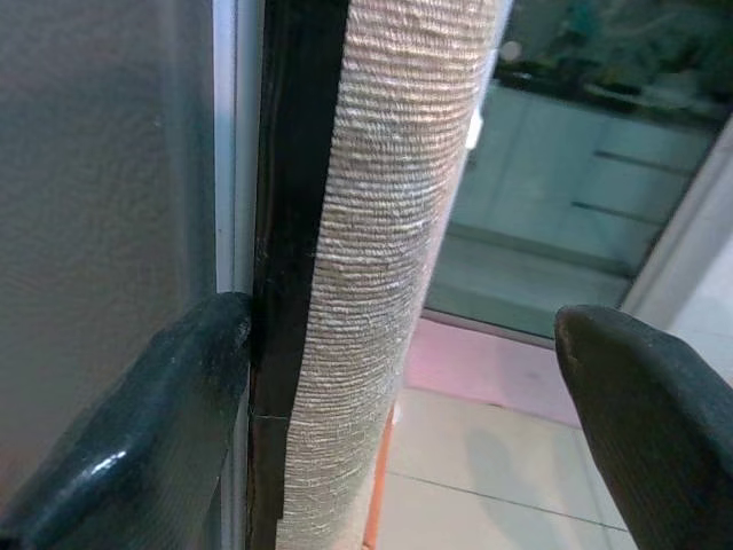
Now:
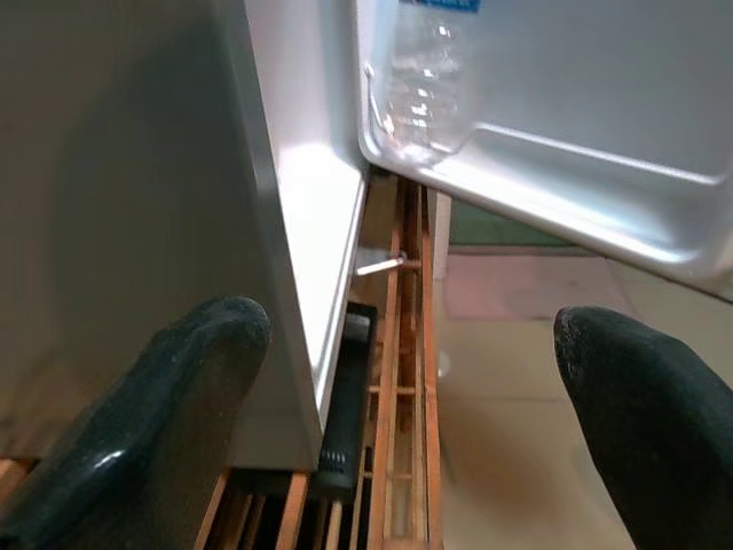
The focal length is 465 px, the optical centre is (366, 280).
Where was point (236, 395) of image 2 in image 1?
on the gripper
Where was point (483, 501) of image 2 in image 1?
out of view
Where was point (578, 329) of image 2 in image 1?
on the gripper
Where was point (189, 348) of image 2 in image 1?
on the gripper
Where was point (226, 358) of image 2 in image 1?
on the gripper
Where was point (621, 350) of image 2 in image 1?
on the gripper
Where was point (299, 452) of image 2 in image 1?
out of view
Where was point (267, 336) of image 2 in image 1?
on the gripper
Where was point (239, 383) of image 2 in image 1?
on the gripper
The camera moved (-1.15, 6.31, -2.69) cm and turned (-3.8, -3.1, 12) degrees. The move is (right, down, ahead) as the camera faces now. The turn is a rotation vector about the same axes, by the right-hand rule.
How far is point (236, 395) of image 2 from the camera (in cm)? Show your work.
In image 1: it moves with the camera, so can't triangulate
Estimated depth ≈ 8.7 cm
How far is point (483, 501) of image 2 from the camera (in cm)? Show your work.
In image 1: out of view, so can't triangulate
Estimated depth ≈ 89.4 cm
